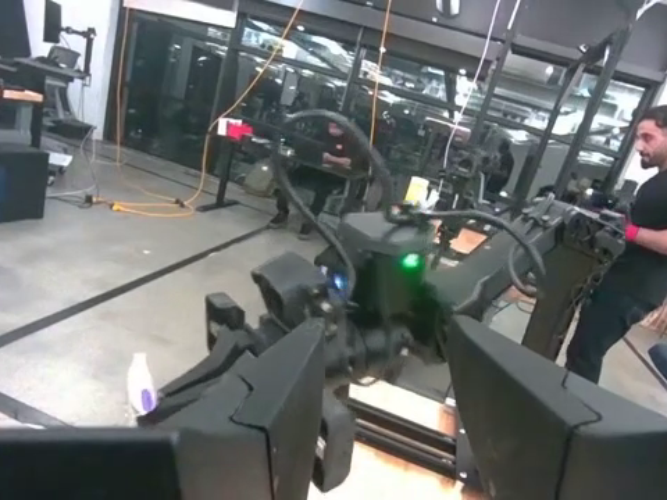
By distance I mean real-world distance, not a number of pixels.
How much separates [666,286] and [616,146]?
290.2 cm

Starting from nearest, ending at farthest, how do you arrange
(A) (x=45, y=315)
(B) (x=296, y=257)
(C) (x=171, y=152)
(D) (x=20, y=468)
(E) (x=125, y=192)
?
(D) (x=20, y=468), (B) (x=296, y=257), (A) (x=45, y=315), (E) (x=125, y=192), (C) (x=171, y=152)

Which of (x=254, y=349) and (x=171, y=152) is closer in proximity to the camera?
(x=254, y=349)

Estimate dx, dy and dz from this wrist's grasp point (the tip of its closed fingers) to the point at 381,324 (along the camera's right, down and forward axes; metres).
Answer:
(0.023, 0.038, 0.239)

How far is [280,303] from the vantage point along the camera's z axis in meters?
0.296

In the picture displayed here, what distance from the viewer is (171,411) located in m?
0.279

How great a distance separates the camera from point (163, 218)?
398.2 centimetres

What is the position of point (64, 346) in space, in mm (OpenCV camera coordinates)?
(-1212, 436, 2059)

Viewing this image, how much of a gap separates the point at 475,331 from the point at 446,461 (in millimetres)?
646

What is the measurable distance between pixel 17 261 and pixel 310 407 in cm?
315.8

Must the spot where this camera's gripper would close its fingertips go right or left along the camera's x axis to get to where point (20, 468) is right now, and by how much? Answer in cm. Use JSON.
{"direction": "left", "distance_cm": 3.9}

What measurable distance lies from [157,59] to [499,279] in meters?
5.349

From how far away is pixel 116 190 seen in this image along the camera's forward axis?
4.258 m

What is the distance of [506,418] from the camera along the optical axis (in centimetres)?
7.5

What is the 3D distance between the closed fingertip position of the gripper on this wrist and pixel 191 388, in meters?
0.221

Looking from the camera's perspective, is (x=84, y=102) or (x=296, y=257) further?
(x=84, y=102)

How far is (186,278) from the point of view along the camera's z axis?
303.5cm

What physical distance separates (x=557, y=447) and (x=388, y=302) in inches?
10.84

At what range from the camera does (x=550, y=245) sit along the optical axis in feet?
1.527

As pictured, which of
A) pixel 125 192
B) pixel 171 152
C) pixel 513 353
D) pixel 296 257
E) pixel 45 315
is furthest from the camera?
pixel 171 152

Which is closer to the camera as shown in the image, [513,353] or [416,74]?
[513,353]

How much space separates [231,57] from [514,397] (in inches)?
205.03

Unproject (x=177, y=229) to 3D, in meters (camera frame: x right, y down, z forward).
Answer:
(-1.306, -0.168, 3.821)

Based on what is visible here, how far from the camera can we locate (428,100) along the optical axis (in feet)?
14.782

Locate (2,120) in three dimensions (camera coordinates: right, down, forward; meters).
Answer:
(-2.303, -0.904, 3.197)

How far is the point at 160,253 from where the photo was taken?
3.288m

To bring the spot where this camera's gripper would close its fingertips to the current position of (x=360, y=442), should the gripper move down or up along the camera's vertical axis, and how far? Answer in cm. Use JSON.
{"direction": "down", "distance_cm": 26.8}
